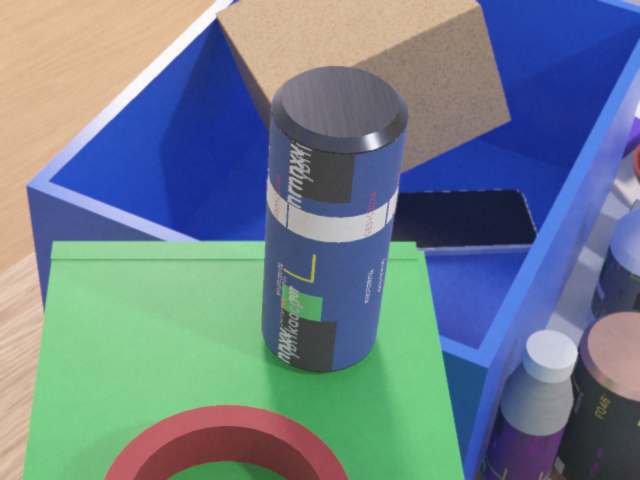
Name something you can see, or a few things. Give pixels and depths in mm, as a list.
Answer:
- can (329, 214): 465 mm
- bottle (532, 411): 720 mm

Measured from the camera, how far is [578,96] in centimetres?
98.6

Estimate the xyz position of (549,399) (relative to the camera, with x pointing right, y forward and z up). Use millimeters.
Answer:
(136, 714, -95)

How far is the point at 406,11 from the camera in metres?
0.796

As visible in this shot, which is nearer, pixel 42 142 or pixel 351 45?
pixel 351 45

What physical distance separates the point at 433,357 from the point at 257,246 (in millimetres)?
106

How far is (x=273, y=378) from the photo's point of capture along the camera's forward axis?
53.2 cm

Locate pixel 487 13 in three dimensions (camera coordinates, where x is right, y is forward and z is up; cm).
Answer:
(13.6, 97.5, 18.4)

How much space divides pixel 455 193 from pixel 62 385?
531 millimetres

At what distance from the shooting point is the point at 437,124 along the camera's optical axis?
81.5 cm

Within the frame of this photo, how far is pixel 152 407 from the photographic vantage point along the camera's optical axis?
0.516 metres

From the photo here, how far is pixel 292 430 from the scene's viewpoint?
48.2 cm

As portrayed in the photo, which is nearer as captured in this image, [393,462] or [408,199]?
[393,462]

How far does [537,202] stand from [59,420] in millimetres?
585

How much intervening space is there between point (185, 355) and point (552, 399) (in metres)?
0.269

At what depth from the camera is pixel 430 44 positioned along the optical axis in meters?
0.778

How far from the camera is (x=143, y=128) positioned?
830 mm

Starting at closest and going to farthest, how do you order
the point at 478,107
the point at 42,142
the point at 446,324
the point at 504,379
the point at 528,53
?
the point at 504,379
the point at 478,107
the point at 446,324
the point at 528,53
the point at 42,142
